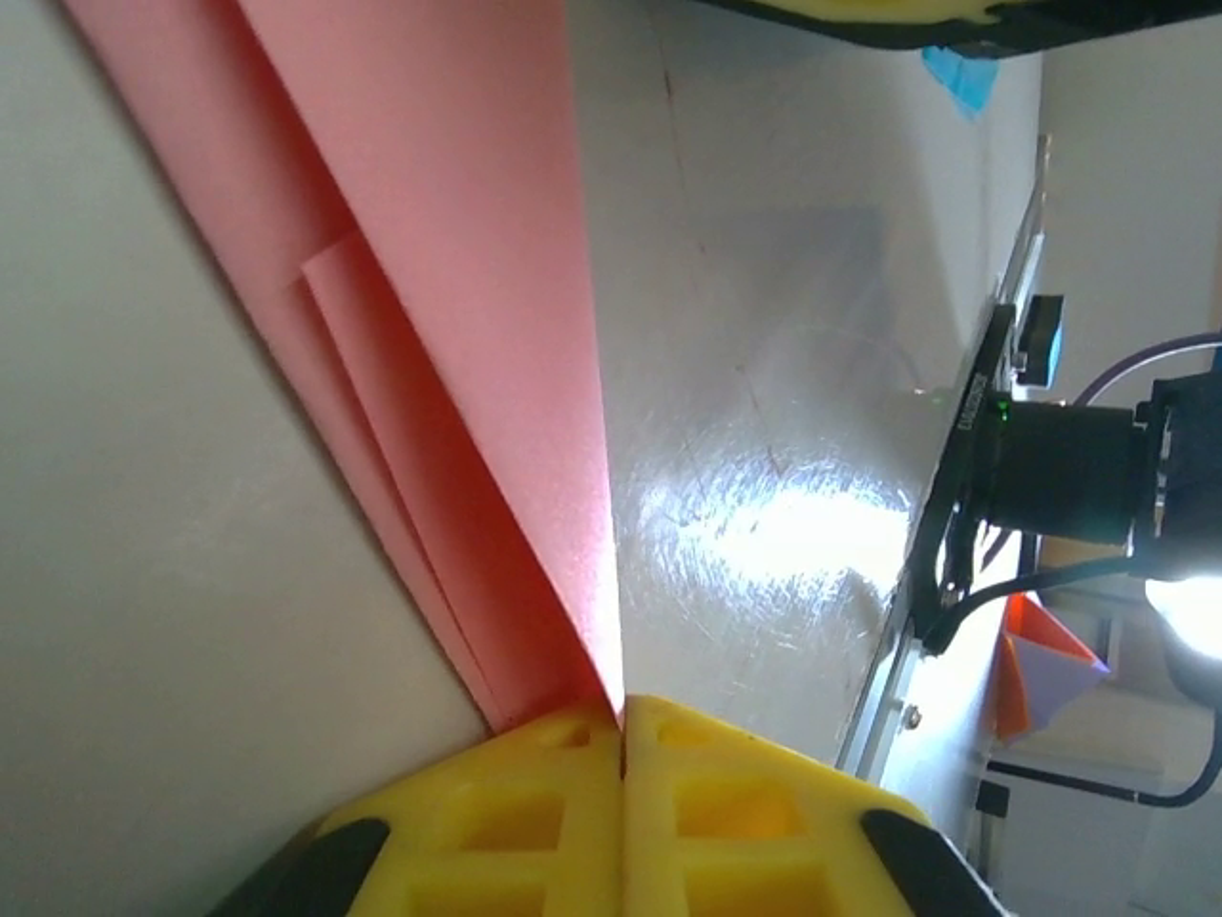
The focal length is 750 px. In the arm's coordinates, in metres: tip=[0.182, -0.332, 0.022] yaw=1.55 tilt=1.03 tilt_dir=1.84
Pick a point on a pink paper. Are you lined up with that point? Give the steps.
Pink paper: pixel (459, 287)
Going straight down, the gripper lands at: (568, 718)
Error right in the image ≈ -0.018 m
Error up in the image ≈ 0.055 m
Image right, in the arm's axes = (cos(yaw), sin(yaw)) = (cos(1.55), sin(1.55)) = (0.021, 1.000)
Image up, in the arm's axes = (-sin(yaw), cos(yaw)) = (-1.000, 0.021)
Move = error right × image right + error up × image up = -0.018 × (0.021, 1.000) + 0.055 × (-1.000, 0.021) = (-0.055, -0.017) m
New position = tip + move = (0.182, -0.332) + (-0.055, -0.017) = (0.127, -0.349) m
Distance to move = √((-0.055)² + (-0.017)²) = 0.058 m
Lined up (within 0.02 m)? 0.058 ≥ 0.02, so no
